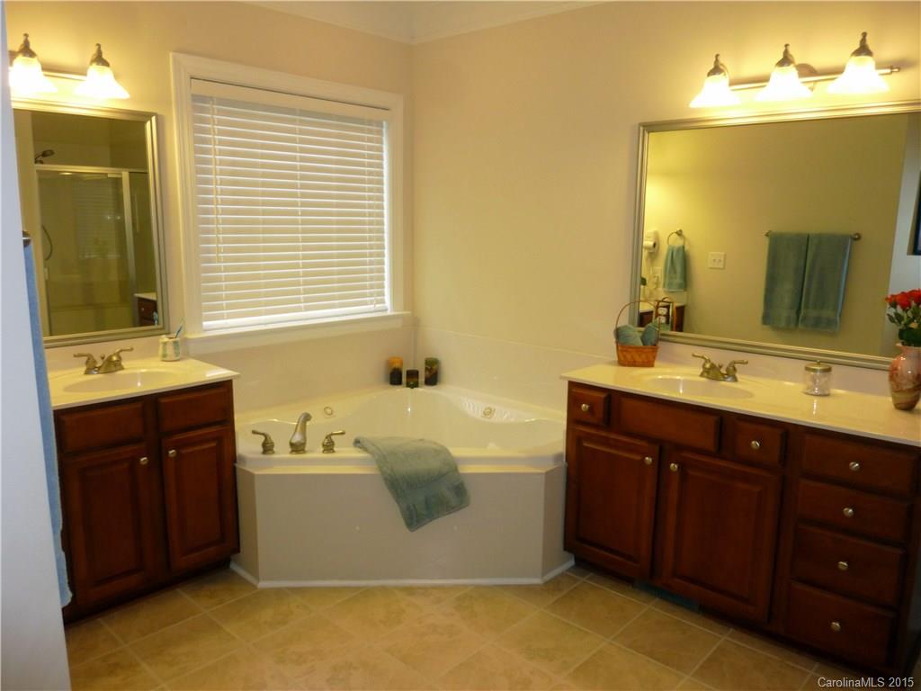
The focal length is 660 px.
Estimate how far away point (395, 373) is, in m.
3.975
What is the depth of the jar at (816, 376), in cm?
249.8
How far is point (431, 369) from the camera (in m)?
3.985
